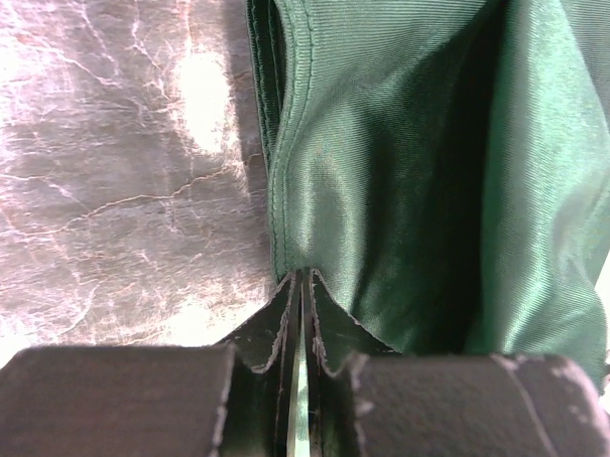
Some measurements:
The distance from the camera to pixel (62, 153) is 3.8 in.
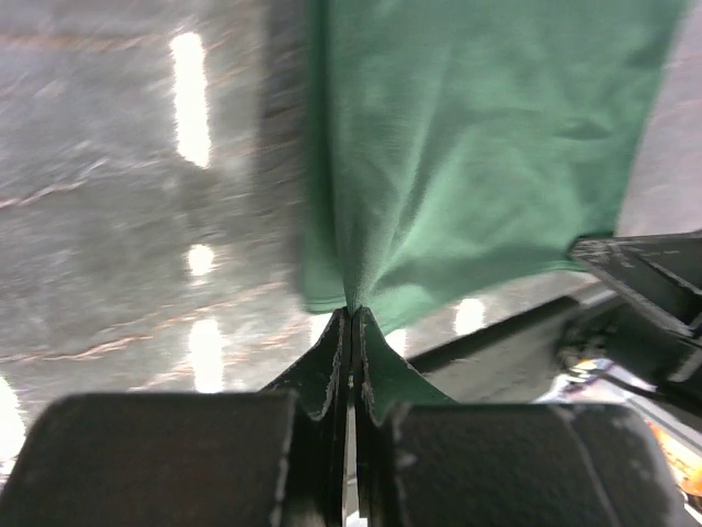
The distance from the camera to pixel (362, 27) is 5.8 in.
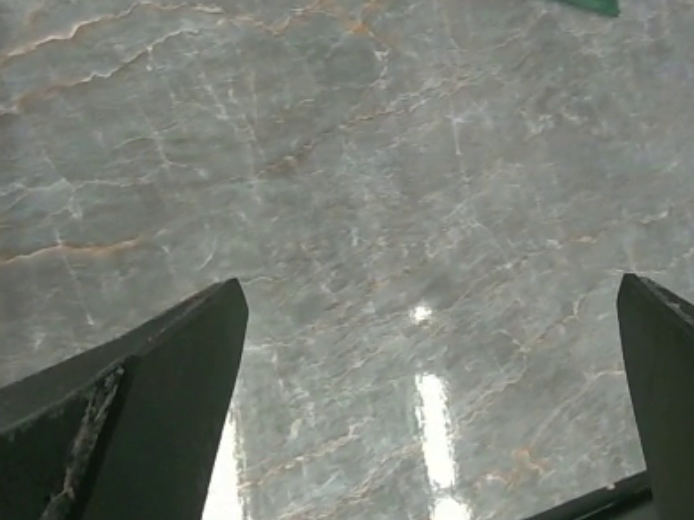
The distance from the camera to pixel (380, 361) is 15.0 in.
